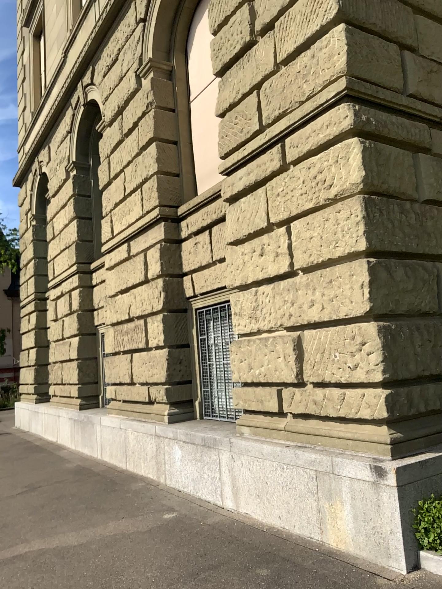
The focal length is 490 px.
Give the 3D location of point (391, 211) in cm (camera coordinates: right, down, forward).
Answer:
(146, -65, 419)

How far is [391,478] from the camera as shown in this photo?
338cm

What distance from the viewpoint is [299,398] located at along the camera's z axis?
4352mm

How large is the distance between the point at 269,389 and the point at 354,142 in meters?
2.33

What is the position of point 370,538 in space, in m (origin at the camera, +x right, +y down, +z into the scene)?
(1.04, 1.74, 3.42)

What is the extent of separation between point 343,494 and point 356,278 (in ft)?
5.42

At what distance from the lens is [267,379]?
4707mm

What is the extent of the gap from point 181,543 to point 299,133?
372 centimetres

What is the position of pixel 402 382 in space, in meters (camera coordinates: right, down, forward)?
(1.45, 0.74, 3.91)

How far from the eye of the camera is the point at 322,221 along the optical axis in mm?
4184

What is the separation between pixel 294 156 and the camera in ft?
14.9

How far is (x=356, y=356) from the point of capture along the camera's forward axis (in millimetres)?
3822

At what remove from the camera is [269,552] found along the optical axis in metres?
3.66

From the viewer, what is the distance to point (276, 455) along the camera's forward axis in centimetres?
432

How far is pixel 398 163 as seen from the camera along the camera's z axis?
434 cm

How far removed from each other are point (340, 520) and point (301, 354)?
4.35 feet
